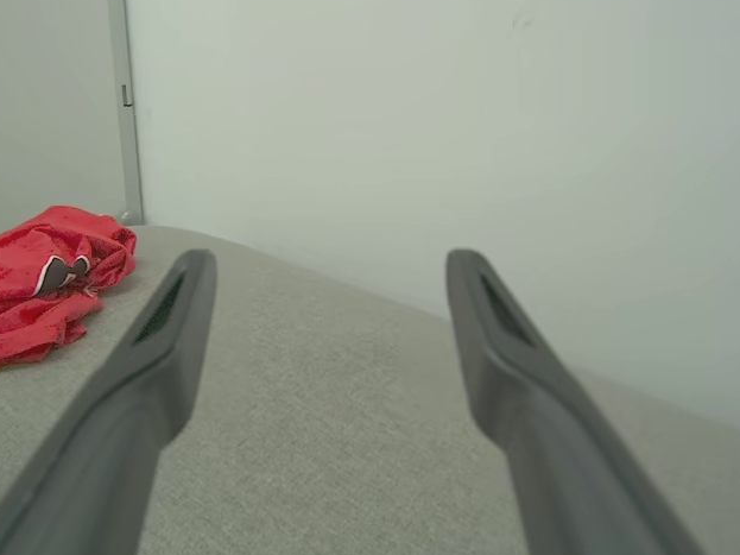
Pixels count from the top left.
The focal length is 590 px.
camera to the point at (493, 80) distance pls ~59.6 centimeters.
At what distance from the camera does the point at (81, 36) appear? ~82.0 centimeters.
The point at (390, 552) is it farther from camera than the point at (181, 329)? Reply YES or NO. YES.
delta depth the point at (219, 12) vs the point at (554, 61)? ~21.1 centimeters.
is the point at (593, 70) further away than 91 centimeters from cam
Reply YES or NO. NO.
Estimate how far the point at (219, 12) lies from the point at (181, 329) in the physical scene. ~80.2 centimeters.
